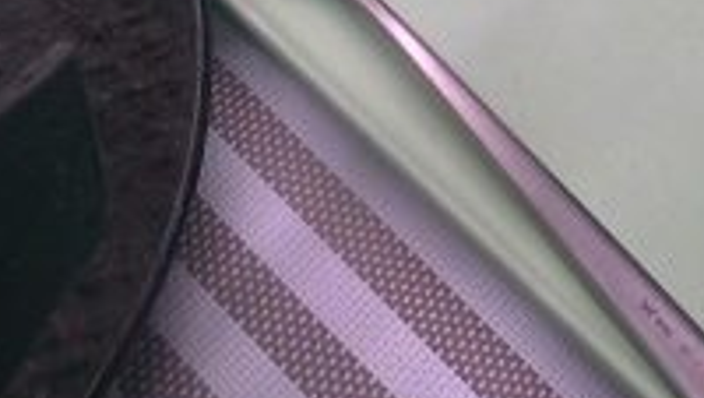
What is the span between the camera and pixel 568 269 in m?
0.151

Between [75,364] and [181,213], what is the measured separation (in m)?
0.028

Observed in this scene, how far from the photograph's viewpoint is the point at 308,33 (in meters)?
0.164

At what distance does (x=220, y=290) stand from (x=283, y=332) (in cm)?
1.5

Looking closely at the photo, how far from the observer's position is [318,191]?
0.516 ft

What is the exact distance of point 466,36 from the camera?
6.56 inches

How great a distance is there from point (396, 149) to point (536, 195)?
0.099ft

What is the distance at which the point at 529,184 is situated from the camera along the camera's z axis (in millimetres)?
153

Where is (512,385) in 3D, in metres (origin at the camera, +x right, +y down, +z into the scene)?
(0.031, 0.036, 0.148)

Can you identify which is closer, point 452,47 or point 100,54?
point 100,54

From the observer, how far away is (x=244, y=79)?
0.538 feet

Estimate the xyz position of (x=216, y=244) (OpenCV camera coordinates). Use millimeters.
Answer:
(-26, 9, 153)

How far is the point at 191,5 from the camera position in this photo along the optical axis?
0.469 ft

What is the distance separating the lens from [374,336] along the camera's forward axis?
0.491ft

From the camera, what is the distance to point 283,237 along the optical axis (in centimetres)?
15.4

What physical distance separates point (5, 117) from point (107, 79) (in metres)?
0.074

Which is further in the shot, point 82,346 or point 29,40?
point 29,40

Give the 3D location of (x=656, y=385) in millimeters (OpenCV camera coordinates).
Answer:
(59, 36, 146)

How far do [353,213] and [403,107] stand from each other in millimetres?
24
